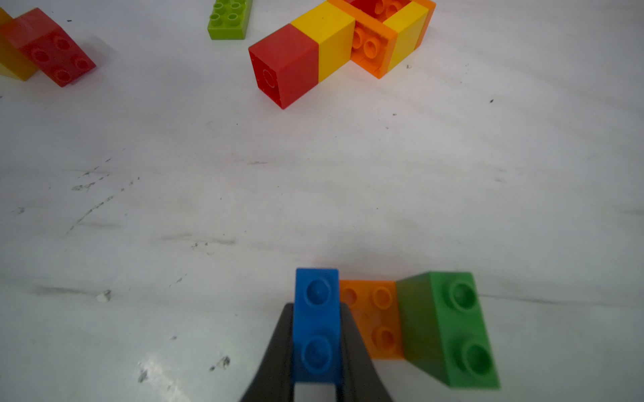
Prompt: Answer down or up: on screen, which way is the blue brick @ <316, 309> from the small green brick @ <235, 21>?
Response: Down.

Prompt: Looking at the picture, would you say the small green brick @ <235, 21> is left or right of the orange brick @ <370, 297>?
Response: Left.

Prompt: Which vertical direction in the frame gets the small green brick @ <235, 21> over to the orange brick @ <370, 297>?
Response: Down.

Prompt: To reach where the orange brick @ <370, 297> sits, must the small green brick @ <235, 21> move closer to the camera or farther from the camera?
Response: Closer.

